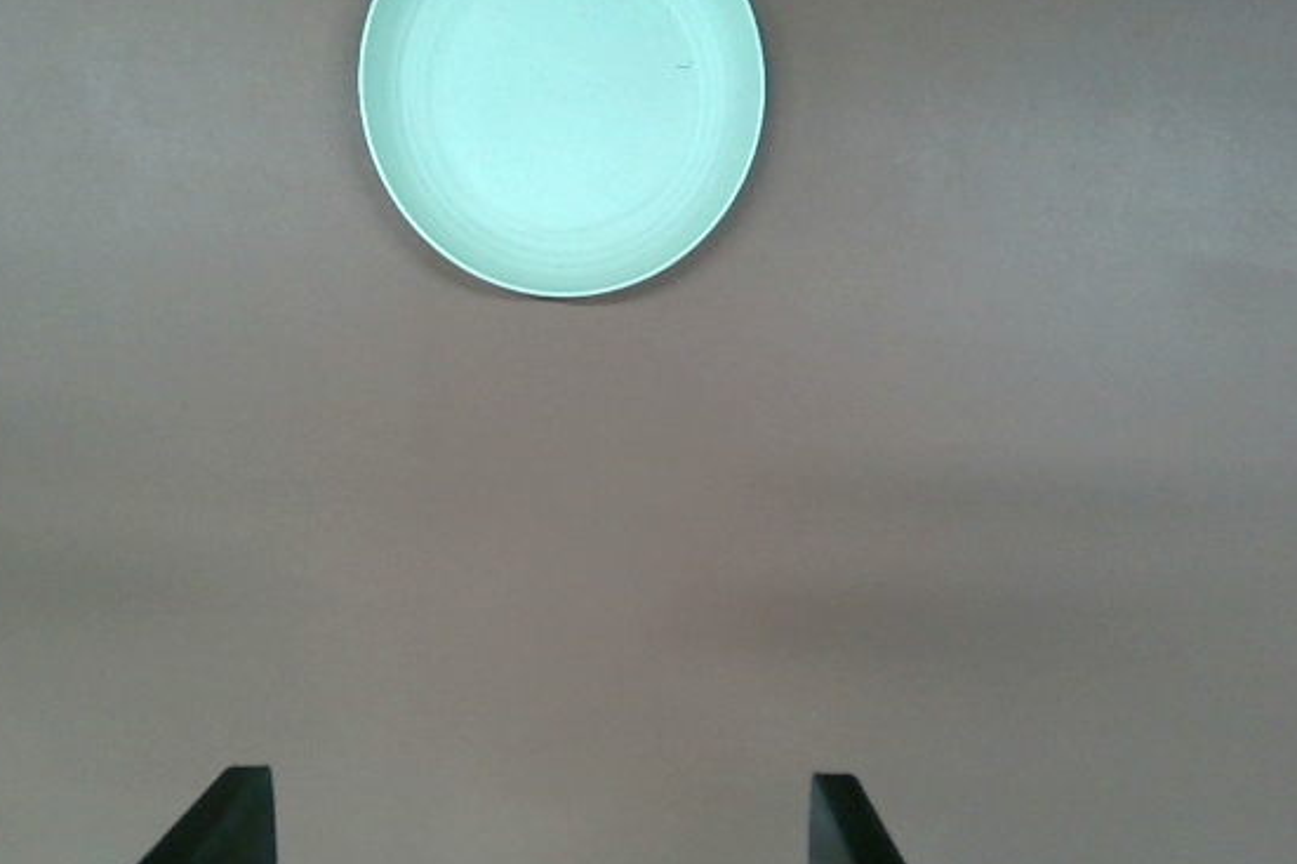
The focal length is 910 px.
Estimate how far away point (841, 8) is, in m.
0.519
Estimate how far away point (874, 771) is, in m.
0.619
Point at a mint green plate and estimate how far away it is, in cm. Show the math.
Position in the image: (566, 81)
Endpoints: (361, 94), (763, 94)
Apparent span = 763 - 361 = 402 px
True span: about 22.5 cm
Depth = focal length * true span / apparent span = 910 * 22.5 / 402 = 50.9 cm
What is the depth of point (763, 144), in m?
0.534
